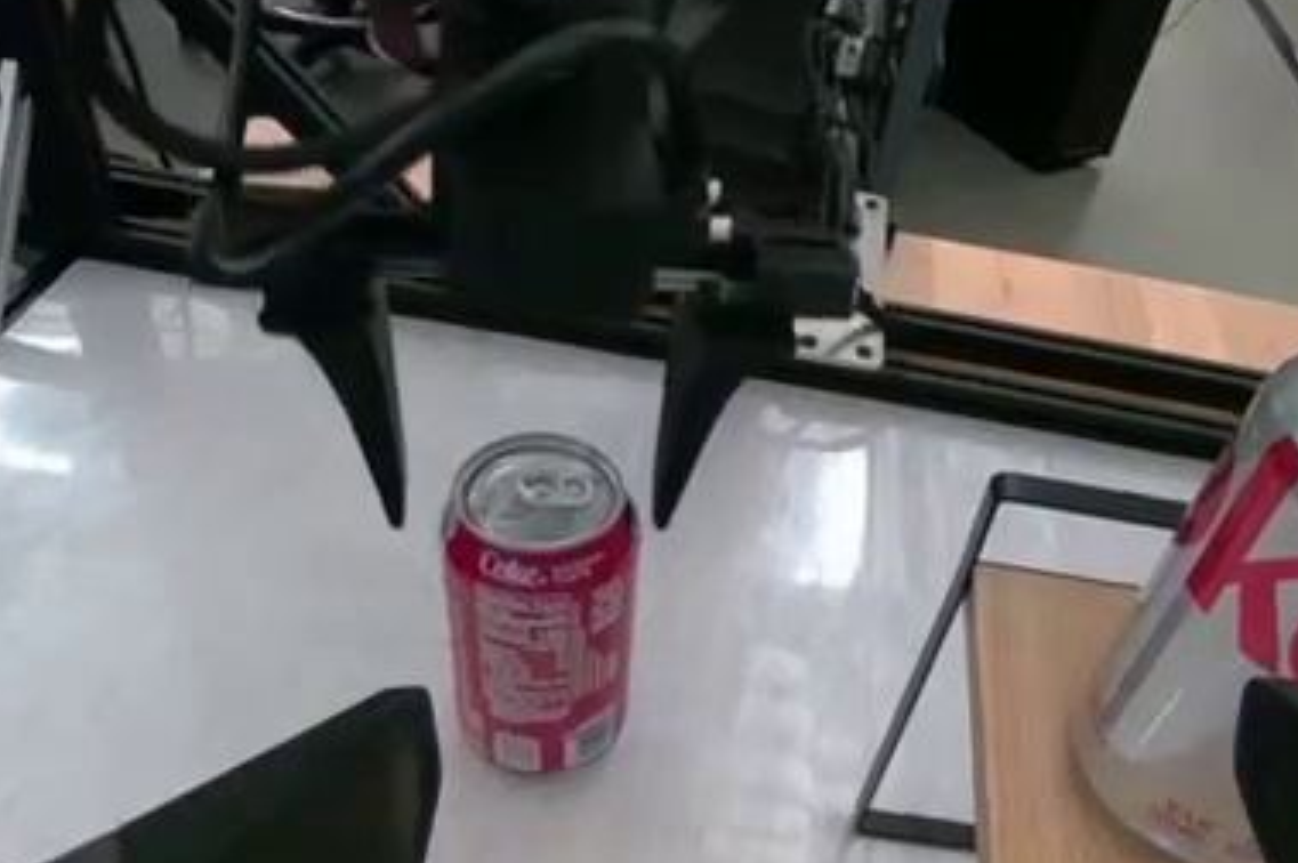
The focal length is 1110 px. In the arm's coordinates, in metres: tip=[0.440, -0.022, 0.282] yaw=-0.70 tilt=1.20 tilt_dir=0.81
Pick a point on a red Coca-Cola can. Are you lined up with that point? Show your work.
Red Coca-Cola can: at (539, 515)
Going straight down, the gripper lands: below the image
Error right in the image ≈ -0.050 m
Error up in the image ≈ 0.199 m
Image right, in the arm's axes = (cos(yaw), sin(yaw)) = (cos(-0.70), sin(-0.70)) = (0.765, -0.644)
Image up, in the arm's axes = (-sin(yaw), cos(yaw)) = (0.644, 0.765)
Move = error right · image right + error up · image up = -0.050 · (0.765, -0.644) + 0.199 · (0.644, 0.765) = (0.090, 0.184) m
New position = tip + move = (0.440, -0.022) + (0.090, 0.184) = (0.530, 0.162) m
Distance to move = √(0.090² + 0.184²) = 0.205 m
Lined up (within 0.02 m)? 0.205 ≥ 0.02, so no
